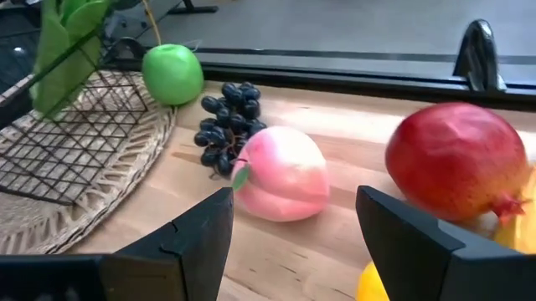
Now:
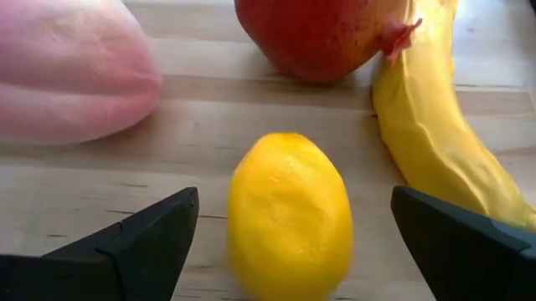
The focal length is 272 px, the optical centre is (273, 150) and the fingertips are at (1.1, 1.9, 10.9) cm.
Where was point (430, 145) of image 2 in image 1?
out of view
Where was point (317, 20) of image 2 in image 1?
[439, 186]
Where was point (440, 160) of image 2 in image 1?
out of view
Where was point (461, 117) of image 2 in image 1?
out of view
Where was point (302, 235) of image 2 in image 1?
out of view
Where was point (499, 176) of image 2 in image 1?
out of view
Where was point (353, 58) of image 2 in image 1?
[469, 212]
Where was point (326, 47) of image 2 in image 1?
[445, 202]
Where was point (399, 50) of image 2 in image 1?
[512, 215]
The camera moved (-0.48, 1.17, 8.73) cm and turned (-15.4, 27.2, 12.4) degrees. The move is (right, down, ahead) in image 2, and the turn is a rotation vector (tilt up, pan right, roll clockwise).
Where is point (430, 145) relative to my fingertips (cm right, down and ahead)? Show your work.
Same point in image 1: out of view, so can't triangulate
Depth ≈ 11.5 cm
Right of the camera = (x - centre x) * depth / focal length = (430 - 273) * 11.5 / 272 = 6.6 cm
Down from the camera = (y - centre y) * depth / focal length = (145 - 150) * 11.5 / 272 = -0.2 cm
Offset = (right, down, depth) - fingertips = (6.6, -0.2, 11.5) - (1.1, 1.9, 10.9) = (5.5, -2.1, 0.6) cm
If I closed now, would that point be between the fingertips? no
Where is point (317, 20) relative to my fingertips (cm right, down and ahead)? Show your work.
Same point in image 1: (439, 186)
Lens distortion: small
With the camera's turn undone = (439, 186) rotated by (15.4, -27.2, -12.4) degrees = (290, 93)
Parallax in y = 93 - 20 = 73 px
Pixels from centre = 93 - 150 = -57 px
Depth = (focal length * move down - pixels from centre * move ahead) / parallax = (272 * 1.17 - (-57) * 8.73) / 73 = (318.24 - (-497.61)) / 73 = 815.85 / 73 = 11.2 cm
Right of the camera = (x - centre x) * depth / focal length = (317 - 273) * 11.2 / 272 = 1.8 cm
Down from the camera = (y - centre y) * depth / focal length = (20 - 150) * 11.2 / 272 = -5.4 cm
Offset = (right, down, depth) - fingertips = (1.8, -5.4, 11.2) - (1.1, 1.9, 10.9) = (0.7, -7.3, 0.3) cm
If I closed now, would that point be between the fingertips? no
